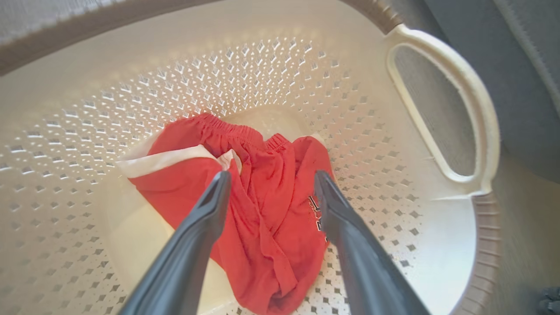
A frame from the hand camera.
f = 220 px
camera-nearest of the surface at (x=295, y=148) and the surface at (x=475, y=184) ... the surface at (x=475, y=184)
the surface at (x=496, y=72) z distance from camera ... 24.8 cm
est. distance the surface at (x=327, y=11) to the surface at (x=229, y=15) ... 6.0 cm
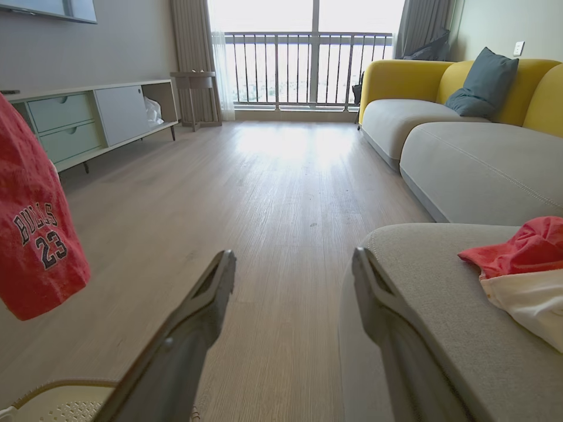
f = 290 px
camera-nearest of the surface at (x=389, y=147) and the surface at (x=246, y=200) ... the surface at (x=246, y=200)
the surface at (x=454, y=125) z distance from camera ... 131.0 cm
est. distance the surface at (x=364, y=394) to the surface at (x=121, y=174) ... 190.3 cm
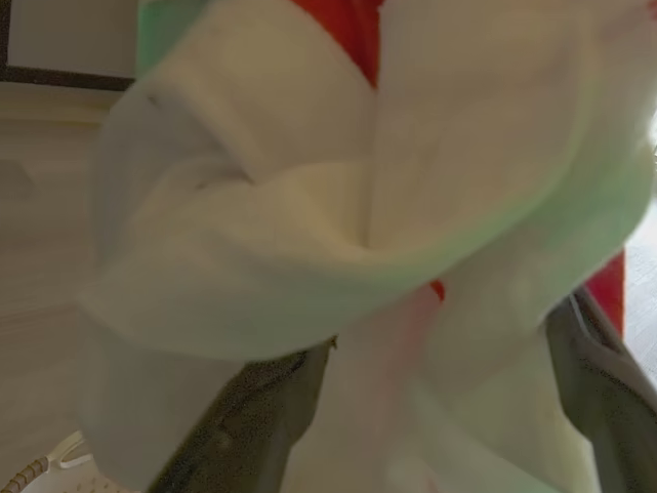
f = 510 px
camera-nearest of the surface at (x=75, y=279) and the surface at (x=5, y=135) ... the surface at (x=75, y=279)
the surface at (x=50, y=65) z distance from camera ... 141.4 cm
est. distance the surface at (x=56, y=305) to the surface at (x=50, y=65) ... 84.6 cm
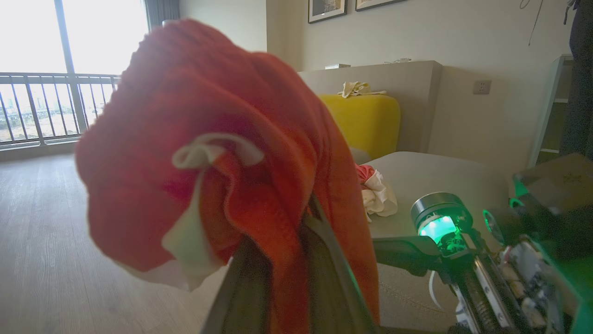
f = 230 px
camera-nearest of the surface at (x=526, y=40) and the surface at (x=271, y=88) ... the surface at (x=271, y=88)
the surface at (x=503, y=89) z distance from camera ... 132.3 cm
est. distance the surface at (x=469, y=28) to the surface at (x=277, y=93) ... 190.5 cm
